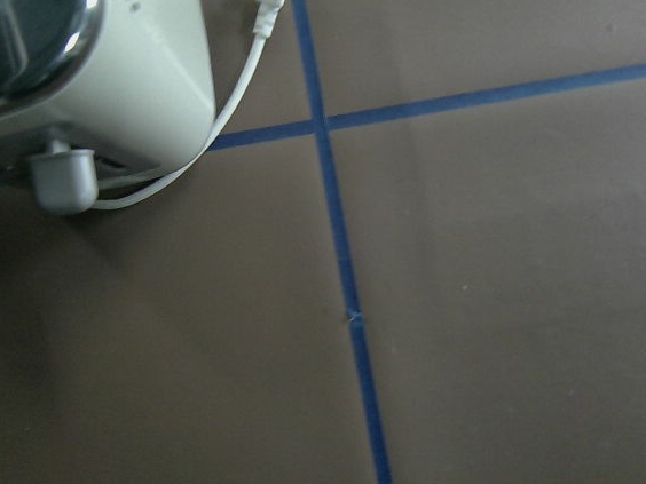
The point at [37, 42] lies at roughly 18.7 centimetres from the camera.
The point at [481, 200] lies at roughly 35.7 centimetres from the camera.
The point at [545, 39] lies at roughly 35.9 centimetres from the camera.
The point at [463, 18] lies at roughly 36.3 centimetres from the camera.
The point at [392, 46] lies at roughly 36.5 centimetres from the camera.
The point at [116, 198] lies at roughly 36.6 centimetres from the camera.
